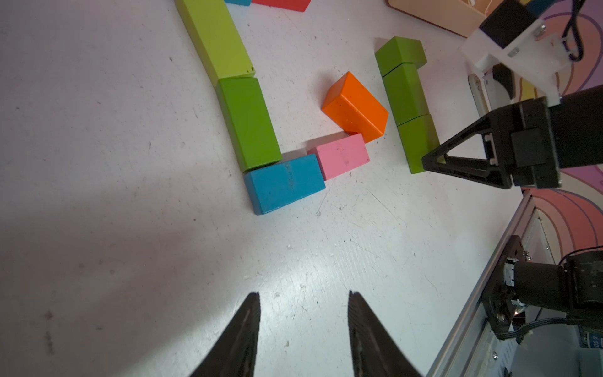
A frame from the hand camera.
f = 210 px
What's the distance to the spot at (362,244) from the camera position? 0.207 m
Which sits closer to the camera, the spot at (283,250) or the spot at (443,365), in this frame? the spot at (283,250)
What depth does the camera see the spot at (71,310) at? 0.101 m
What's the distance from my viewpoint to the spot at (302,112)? 0.194 m
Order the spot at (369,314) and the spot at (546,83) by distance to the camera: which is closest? the spot at (369,314)
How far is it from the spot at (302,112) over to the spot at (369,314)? 0.160 m
